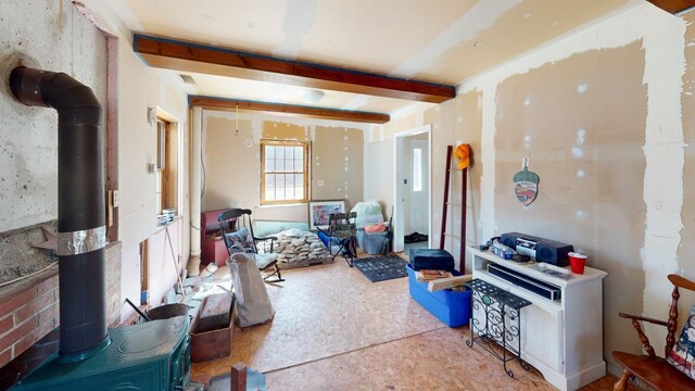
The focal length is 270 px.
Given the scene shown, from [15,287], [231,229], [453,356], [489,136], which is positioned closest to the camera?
[15,287]

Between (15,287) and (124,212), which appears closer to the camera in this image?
(15,287)

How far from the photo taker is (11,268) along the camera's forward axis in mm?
1089

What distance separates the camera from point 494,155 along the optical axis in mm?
2842

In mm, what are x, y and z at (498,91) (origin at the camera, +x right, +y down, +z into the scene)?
(1555, -1064, 2758)

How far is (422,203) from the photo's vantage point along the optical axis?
6031 millimetres

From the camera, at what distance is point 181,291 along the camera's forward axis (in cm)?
326

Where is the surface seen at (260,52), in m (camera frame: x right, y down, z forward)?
(-0.79, -1.29, 2.43)

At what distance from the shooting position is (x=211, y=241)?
4.18 meters

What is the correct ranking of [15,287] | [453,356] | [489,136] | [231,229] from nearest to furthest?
[15,287]
[453,356]
[489,136]
[231,229]

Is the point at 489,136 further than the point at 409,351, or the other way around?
the point at 489,136

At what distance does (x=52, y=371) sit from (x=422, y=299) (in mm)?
2755

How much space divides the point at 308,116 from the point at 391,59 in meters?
2.39

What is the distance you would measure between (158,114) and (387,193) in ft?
12.5

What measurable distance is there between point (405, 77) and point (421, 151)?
3055 millimetres

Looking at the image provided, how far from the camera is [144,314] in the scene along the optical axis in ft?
6.74

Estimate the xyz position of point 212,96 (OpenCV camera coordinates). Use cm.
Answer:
(-201, -148, 400)

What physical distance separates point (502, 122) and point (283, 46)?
223cm

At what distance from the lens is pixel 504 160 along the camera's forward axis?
2.74 m

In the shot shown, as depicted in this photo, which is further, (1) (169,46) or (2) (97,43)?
(1) (169,46)

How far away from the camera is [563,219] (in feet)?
7.32

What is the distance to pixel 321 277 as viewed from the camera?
379 cm

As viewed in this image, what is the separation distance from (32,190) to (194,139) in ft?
10.6
